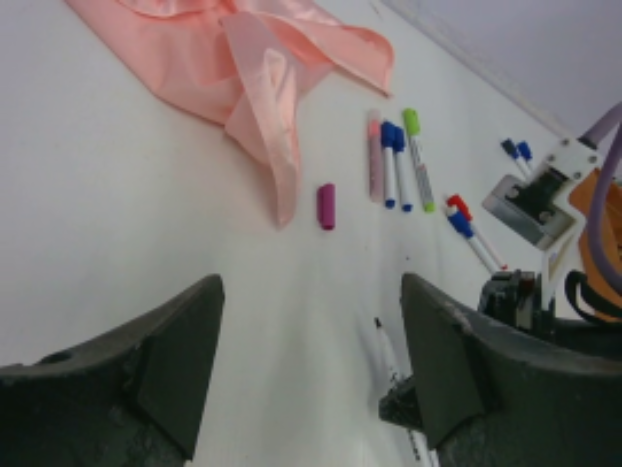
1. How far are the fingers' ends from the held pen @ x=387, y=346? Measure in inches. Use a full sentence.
The held pen @ x=387, y=346 is located 6.8 inches from the end effector's fingertips.
